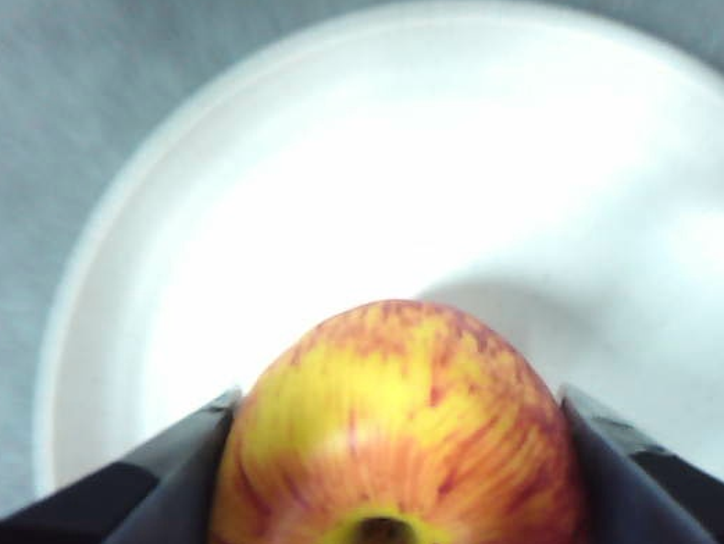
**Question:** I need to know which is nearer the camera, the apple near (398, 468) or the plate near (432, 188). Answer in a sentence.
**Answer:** Between the apple near (398, 468) and the plate near (432, 188), the lens is nearest to the apple.

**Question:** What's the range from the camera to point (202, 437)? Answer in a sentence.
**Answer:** The z-distance from the camera to point (202, 437) is 10.6 cm.

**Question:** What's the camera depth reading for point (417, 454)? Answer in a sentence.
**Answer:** Point (417, 454) has a depth from the camera of 8.9 cm.

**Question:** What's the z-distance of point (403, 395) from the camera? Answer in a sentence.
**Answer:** From the lens, point (403, 395) is about 9.3 cm away.

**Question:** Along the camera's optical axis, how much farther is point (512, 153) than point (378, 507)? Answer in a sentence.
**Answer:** The extra depth of point (512, 153) over point (378, 507) is 7.0 cm.

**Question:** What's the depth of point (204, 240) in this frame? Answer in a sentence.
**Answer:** Point (204, 240) lies at roughly 17.4 cm from the camera.

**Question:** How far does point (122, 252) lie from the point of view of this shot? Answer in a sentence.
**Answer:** The depth of point (122, 252) is 17.0 cm.

